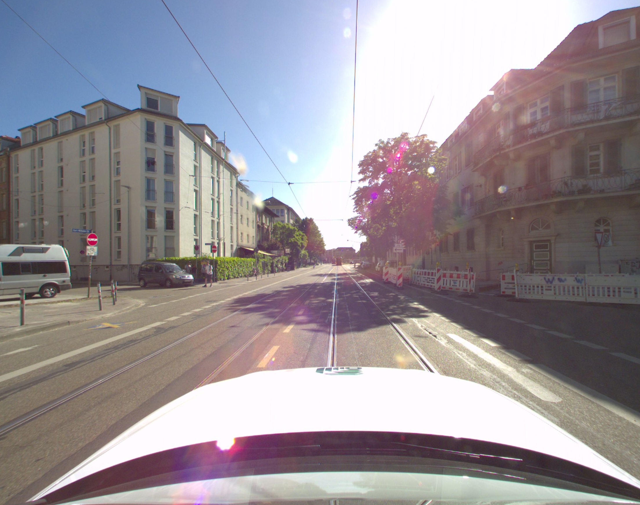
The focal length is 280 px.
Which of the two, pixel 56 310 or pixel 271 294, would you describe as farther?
pixel 271 294

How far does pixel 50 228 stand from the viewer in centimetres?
3336

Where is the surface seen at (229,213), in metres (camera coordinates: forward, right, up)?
(41.61, -12.92, 5.45)

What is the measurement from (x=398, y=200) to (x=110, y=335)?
23.8 meters

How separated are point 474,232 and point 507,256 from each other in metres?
4.16

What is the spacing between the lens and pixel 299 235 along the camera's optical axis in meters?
63.7

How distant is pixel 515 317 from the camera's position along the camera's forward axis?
7153 mm

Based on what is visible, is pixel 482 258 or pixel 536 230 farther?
pixel 482 258

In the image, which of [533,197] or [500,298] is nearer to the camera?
[500,298]

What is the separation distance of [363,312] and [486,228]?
1531cm

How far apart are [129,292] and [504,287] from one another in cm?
2125

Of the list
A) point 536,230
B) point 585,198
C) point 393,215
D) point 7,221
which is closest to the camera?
point 585,198

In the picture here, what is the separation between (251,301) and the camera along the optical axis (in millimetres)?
11112

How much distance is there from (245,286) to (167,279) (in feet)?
19.2

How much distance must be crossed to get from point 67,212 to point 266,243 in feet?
94.2

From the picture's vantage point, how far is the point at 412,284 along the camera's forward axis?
18.4m

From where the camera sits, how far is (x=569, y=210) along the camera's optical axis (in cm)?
1379

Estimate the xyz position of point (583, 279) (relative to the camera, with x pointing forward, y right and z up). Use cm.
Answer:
(992, 981, -98)

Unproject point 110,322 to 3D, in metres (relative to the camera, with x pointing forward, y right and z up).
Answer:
(8.00, -5.69, -1.89)

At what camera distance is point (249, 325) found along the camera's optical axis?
22.8ft

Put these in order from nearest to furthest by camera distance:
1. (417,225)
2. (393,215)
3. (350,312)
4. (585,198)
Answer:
1. (350,312)
2. (585,198)
3. (417,225)
4. (393,215)

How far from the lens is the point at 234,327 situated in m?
6.73

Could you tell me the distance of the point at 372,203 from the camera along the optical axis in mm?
24355
